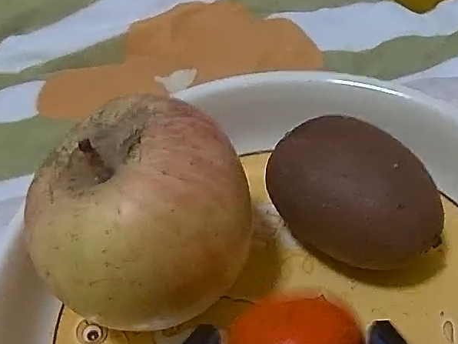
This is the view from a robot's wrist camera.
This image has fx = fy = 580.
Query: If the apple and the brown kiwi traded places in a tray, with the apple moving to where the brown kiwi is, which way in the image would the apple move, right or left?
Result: right
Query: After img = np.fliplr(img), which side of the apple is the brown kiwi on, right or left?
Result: left
